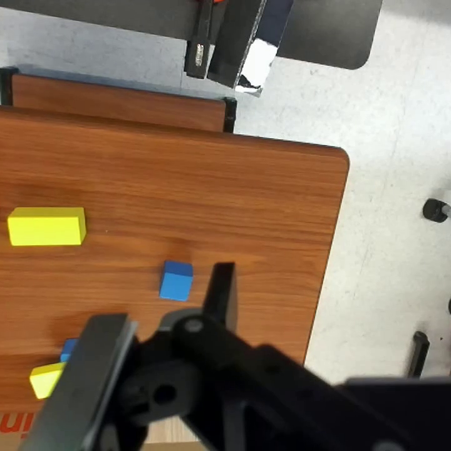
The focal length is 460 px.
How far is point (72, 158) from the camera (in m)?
0.43
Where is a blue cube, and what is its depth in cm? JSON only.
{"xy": [176, 282], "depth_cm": 46.1}
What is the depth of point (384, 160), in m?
1.25
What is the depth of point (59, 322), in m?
0.49
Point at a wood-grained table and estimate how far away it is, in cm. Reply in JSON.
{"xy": [196, 193], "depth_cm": 46.1}
